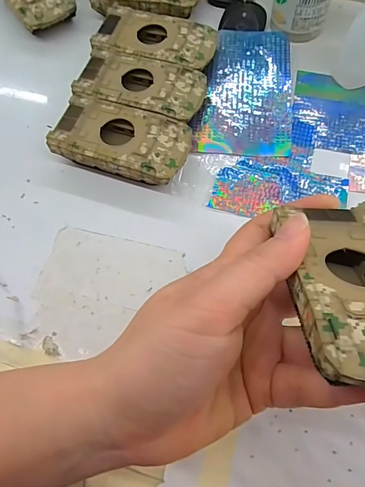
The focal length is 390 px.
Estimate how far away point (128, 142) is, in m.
0.271
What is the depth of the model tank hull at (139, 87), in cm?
30.2
